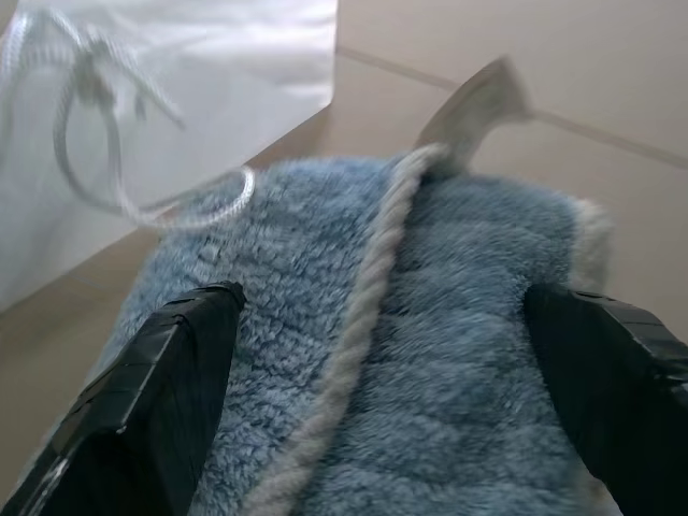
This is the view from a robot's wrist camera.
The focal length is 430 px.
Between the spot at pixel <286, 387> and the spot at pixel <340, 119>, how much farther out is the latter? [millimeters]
Around 83 mm.
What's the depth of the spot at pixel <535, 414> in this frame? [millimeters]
Around 84 mm.
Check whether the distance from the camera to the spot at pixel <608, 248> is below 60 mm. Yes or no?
No.
